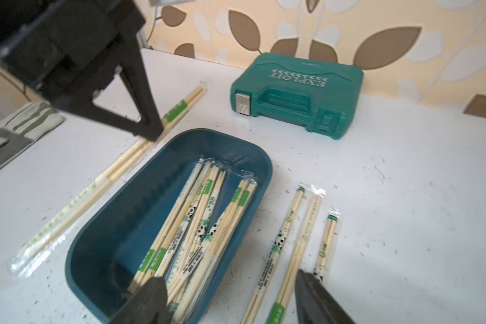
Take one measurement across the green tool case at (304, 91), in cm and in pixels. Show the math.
True size ≈ 24.0 cm
Opposite edges: (241, 74), (356, 105)
Apparent size = √((356 - 241)² + (105 - 74)²) = 119 px
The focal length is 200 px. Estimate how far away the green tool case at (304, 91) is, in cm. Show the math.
Depth = focal length × true size / apparent size = 200 × 24.0 / 119 = 40.3 cm
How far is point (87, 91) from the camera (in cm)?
11.9
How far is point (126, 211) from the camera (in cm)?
27.4
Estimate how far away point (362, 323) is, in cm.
21.2
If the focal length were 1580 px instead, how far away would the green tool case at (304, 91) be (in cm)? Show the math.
Depth = focal length × true size / apparent size = 1580 × 24.0 / 119 = 318.7 cm
